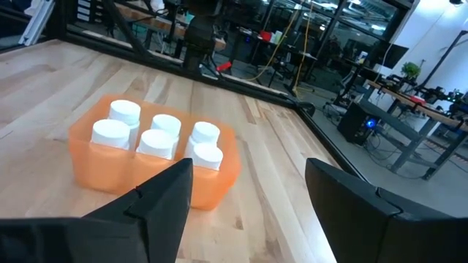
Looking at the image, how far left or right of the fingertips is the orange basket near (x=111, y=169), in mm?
left 134 mm
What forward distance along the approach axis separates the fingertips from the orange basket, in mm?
about 118 mm
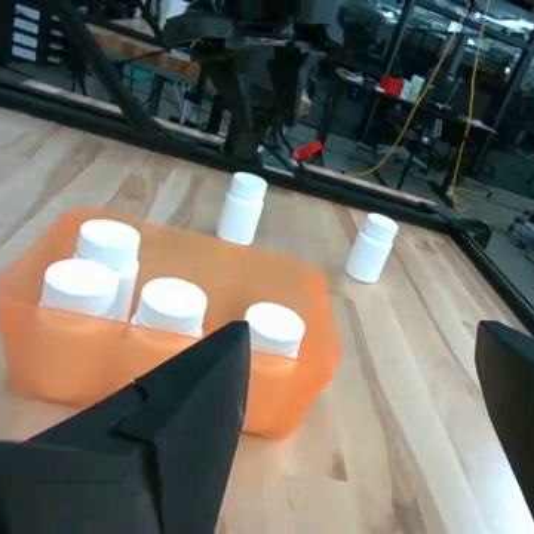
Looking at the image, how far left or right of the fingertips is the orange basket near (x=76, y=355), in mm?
left 138 mm
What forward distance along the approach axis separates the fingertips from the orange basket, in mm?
about 116 mm
